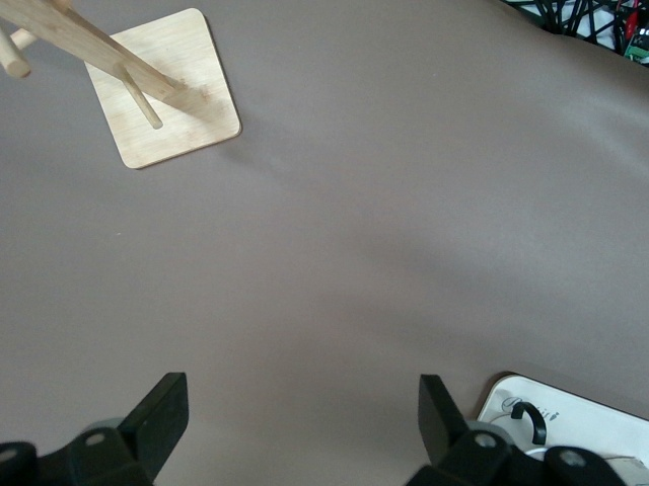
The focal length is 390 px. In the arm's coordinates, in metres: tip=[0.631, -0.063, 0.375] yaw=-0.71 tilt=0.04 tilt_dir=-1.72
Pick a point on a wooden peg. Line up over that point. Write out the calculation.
Wooden peg: pixel (21, 66)
Where the gripper would land: (314, 259)
Offset right in the image ≈ -0.133 m
Offset up in the image ≈ 0.148 m
Image right, in the arm's axes = (cos(yaw), sin(yaw)) = (cos(-0.71), sin(-0.71)) = (0.758, -0.652)
Image up, in the arm's axes = (-sin(yaw), cos(yaw)) = (0.652, 0.758)
Move = offset right × image right + offset up × image up = -0.133 × (0.758, -0.652) + 0.148 × (0.652, 0.758) = (-0.004, 0.199) m
New position = tip + move = (0.631, -0.063) + (-0.004, 0.199) = (0.627, 0.136) m
Distance to move = √((-0.004)² + 0.199²) = 0.199 m
Already lined up (within 0.02 m)? 0.199 ≥ 0.02, so no
